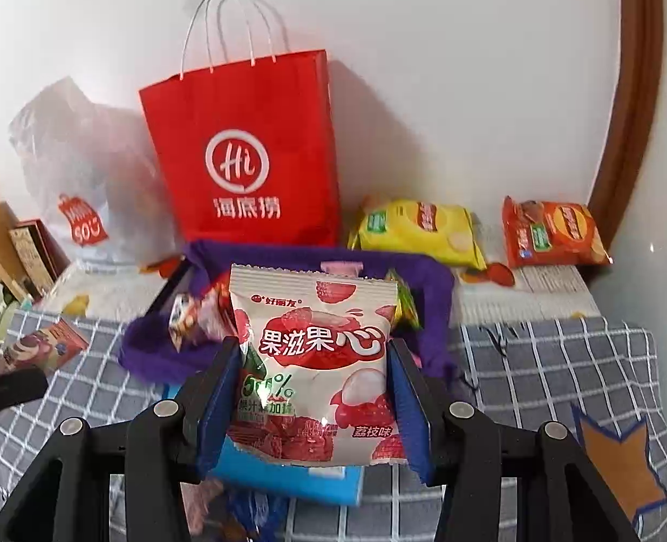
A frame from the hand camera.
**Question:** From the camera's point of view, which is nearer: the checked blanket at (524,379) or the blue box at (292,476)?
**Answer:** Depth-wise, of the checked blanket at (524,379) and the blue box at (292,476), the nearer is the blue box.

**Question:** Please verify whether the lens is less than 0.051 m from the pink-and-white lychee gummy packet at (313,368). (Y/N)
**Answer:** N

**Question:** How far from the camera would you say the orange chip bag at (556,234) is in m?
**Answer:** The distance from the camera to the orange chip bag at (556,234) is 0.419 m.

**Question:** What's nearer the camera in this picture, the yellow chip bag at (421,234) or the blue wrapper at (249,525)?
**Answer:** Looking at the yellow chip bag at (421,234) and the blue wrapper at (249,525), the camera sits closer to the blue wrapper.

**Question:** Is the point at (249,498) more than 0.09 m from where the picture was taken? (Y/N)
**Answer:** Y

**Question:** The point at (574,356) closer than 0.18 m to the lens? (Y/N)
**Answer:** N

